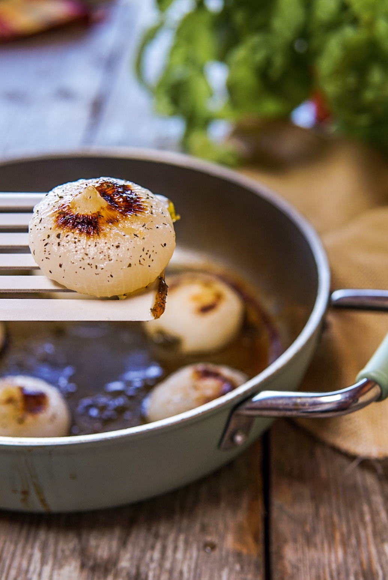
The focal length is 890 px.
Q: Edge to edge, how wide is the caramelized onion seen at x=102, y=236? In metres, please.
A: 0.054 meters.
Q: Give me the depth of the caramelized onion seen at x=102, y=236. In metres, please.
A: 0.329 meters.
